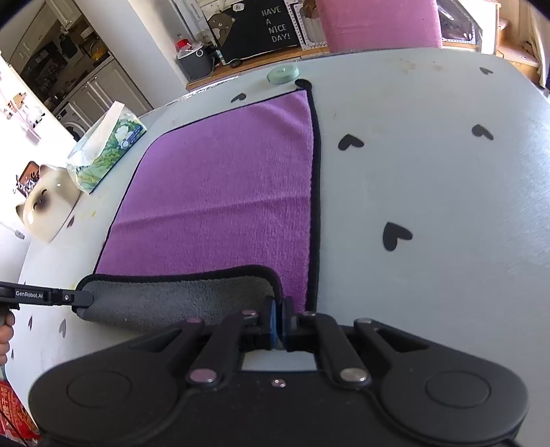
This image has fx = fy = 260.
Determine whether the spot at (x=195, y=143) is positioned at a distance of less than 0.2 m from the camera. -> No.
Determine whether the spot at (x=91, y=121) is positioned at a distance of less than 1 m from the camera. -> No.
Determine whether the spot at (x=245, y=29) is positioned at a distance of less than 2.1 m from the camera. -> Yes.
Determine whether the spot at (x=201, y=80) is positioned at a distance of less than 3 m from the camera. -> Yes.
Determine whether the spot at (x=183, y=230) is positioned at a distance of less than 0.59 m from the camera. -> Yes.
Determine whether the spot at (x=416, y=230) is positioned at a distance of less than 0.09 m from the camera. -> No.
